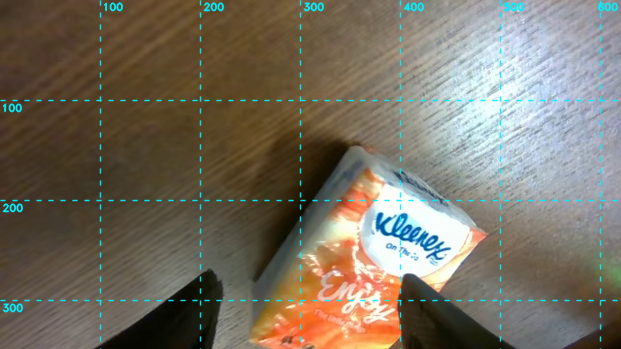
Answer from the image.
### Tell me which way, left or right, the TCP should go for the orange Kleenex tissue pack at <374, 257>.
right

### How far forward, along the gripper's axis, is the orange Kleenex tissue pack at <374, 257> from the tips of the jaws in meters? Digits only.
0.009

